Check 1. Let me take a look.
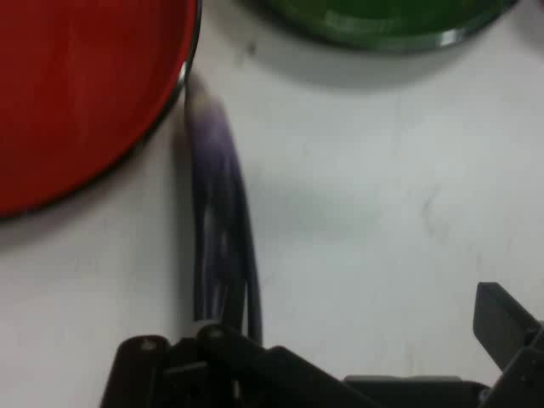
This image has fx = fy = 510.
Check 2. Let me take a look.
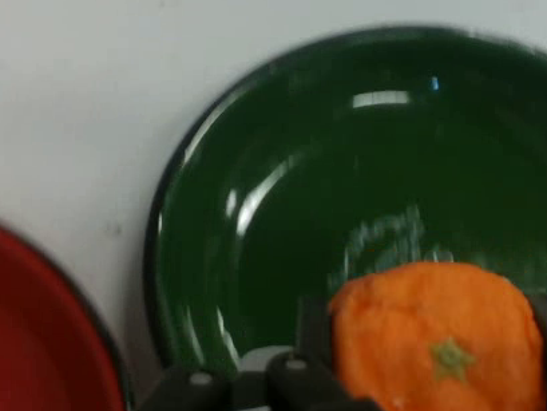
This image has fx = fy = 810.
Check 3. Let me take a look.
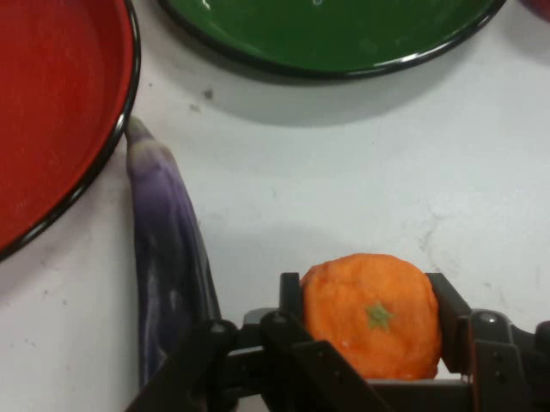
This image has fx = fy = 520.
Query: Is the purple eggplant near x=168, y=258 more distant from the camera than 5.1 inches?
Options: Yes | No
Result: Yes
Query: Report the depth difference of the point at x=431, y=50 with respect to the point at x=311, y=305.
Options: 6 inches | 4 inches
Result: 4 inches
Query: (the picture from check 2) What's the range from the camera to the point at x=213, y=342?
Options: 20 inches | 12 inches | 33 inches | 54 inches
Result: 12 inches
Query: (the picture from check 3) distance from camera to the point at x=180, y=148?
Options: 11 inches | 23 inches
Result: 11 inches
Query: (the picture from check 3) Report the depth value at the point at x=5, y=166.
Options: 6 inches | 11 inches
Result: 11 inches
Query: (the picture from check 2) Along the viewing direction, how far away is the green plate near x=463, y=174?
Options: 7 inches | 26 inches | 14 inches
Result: 14 inches
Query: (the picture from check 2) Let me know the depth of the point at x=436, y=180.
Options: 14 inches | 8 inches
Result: 14 inches
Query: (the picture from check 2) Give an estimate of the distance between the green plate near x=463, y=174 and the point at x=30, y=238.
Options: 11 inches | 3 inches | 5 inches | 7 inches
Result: 7 inches
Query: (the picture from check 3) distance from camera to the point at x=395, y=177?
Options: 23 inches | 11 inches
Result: 11 inches
